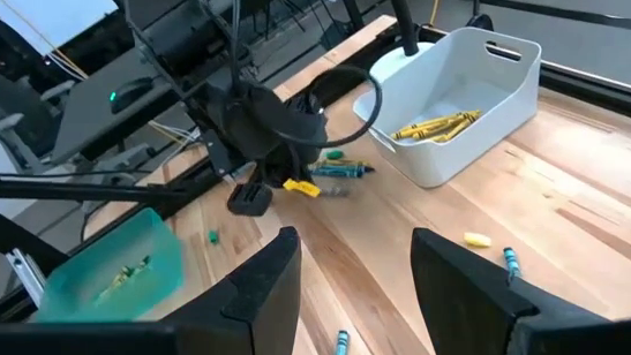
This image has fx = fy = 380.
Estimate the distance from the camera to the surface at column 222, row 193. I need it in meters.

0.62

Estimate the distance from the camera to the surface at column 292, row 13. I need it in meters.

3.46

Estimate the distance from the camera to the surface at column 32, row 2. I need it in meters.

2.51

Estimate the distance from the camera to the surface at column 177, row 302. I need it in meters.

0.50

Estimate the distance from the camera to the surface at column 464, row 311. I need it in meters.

0.07

